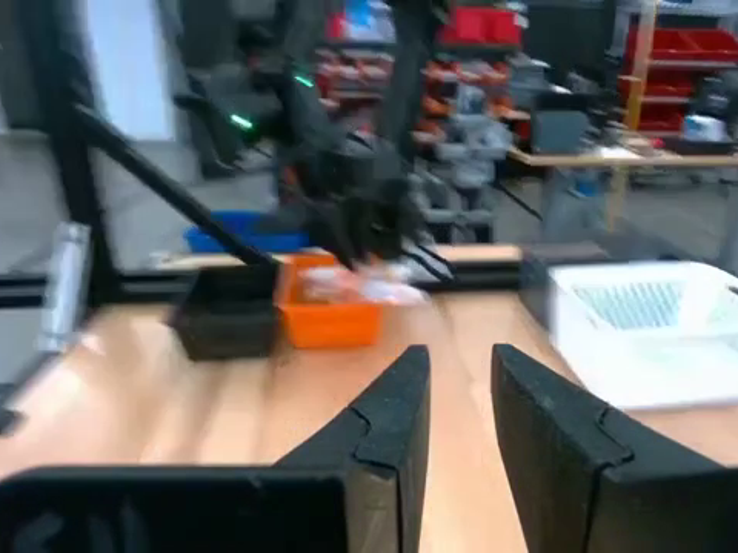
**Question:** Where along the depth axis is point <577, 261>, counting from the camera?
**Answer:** 63.6 centimetres

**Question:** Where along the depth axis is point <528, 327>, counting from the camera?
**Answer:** 57.4 centimetres

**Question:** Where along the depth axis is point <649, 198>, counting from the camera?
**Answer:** 416.9 centimetres

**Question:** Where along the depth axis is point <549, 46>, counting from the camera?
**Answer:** 400.4 centimetres

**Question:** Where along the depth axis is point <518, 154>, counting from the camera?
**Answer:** 215.9 centimetres

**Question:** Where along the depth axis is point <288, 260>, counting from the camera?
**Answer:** 63.3 centimetres

